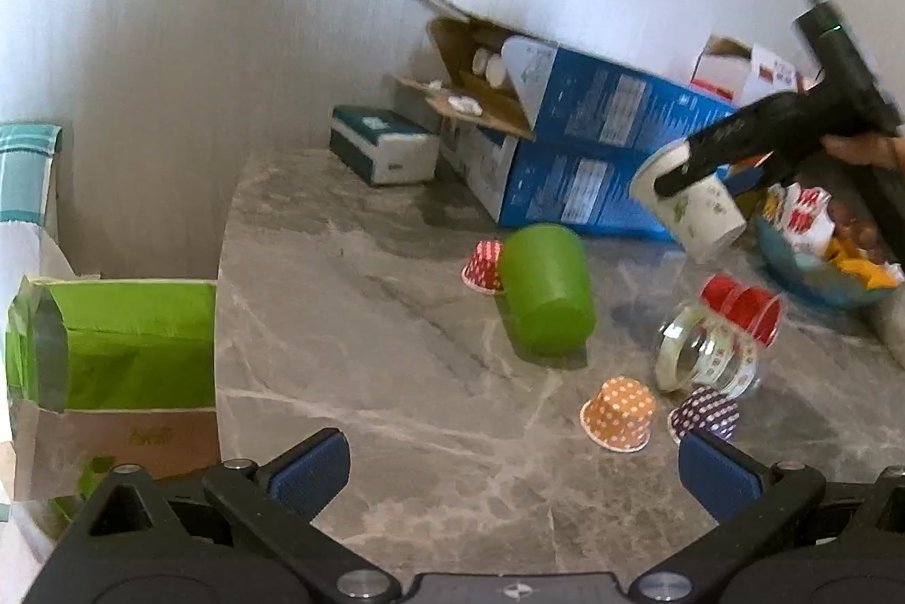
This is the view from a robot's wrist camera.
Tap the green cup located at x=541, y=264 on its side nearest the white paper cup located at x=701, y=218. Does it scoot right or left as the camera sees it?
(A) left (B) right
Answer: A
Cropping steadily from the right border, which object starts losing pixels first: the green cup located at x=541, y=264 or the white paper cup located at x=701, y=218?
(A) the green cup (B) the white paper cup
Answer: B
